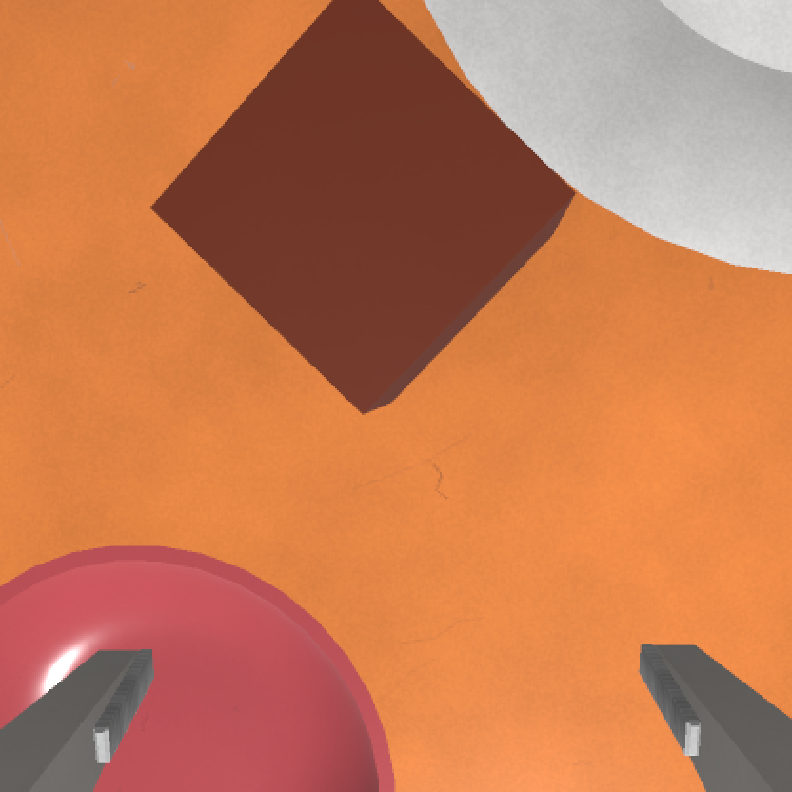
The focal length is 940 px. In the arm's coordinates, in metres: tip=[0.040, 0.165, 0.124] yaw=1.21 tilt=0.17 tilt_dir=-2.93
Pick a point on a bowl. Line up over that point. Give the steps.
Bowl: at (208, 749)
Where the gripper would land: (413, 600)
Offset right in the picture ≈ -0.043 m
Offset up in the picture ≈ -0.031 m
Picture right, in the arm's axes = (cos(yaw), sin(yaw)) = (cos(1.21), sin(1.21)) = (0.353, 0.936)
Picture up, in the arm's axes = (-sin(yaw), cos(yaw)) = (-0.936, 0.353)
Move = offset right × picture right + offset up × picture up = -0.043 × (0.353, 0.936) + (-0.031) × (-0.936, 0.353) = (0.014, -0.051) m
New position = tip + move = (0.040, 0.165) + (0.014, -0.051) = (0.054, 0.114) m
Distance to move = √(0.014² + (-0.051)²) = 0.053 m
Lined up to begin with (within 0.02 m)? 0.053 ≥ 0.02, so no
